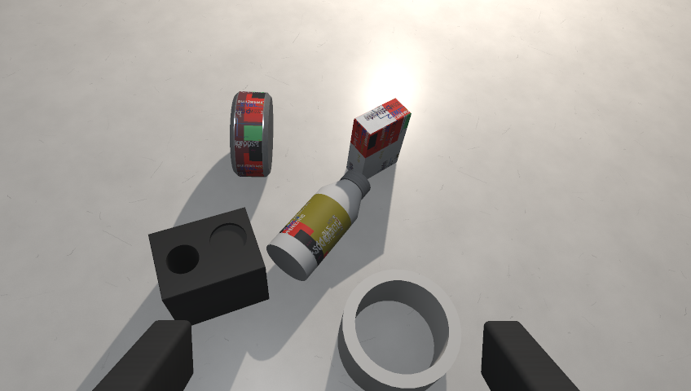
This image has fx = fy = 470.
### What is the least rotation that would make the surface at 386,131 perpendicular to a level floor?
1°

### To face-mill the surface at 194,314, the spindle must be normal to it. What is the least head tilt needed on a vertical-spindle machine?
90°

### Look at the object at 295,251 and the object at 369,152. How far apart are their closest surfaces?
1.4 cm

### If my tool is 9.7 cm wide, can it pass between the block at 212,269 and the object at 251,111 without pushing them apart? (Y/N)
N

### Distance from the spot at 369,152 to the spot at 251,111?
12.0 cm

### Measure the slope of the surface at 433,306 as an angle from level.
90°

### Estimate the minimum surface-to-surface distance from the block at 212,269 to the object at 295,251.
1.0 cm

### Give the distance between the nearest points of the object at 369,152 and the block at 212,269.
13.3 cm

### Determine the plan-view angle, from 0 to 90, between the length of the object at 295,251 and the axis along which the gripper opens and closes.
55°

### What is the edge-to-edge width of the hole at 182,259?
2.5 cm

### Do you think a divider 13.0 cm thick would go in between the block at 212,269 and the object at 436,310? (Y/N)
N

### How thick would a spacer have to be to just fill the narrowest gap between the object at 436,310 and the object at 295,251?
4.3 cm

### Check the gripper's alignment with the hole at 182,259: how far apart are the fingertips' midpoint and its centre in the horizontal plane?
16.3 cm

